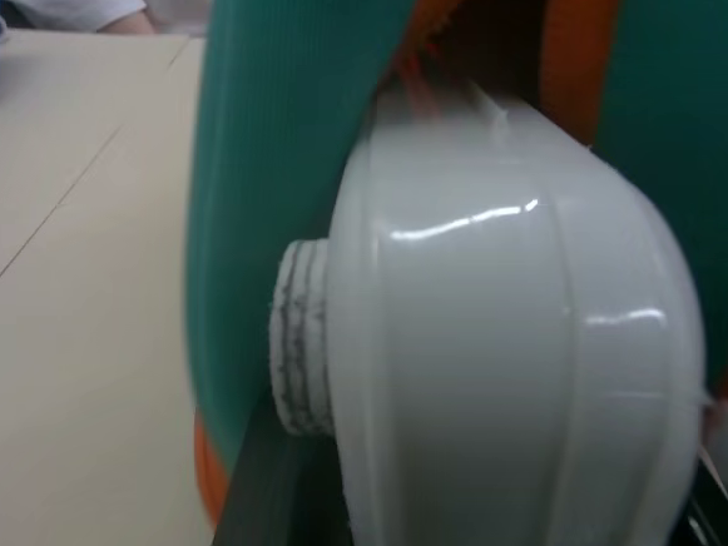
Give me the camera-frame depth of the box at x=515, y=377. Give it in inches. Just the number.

2.3

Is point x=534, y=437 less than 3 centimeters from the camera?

nope

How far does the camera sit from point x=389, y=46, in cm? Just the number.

6.4

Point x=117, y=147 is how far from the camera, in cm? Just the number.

39.8

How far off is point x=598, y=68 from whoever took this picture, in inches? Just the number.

2.6

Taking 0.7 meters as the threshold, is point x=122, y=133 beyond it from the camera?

nope

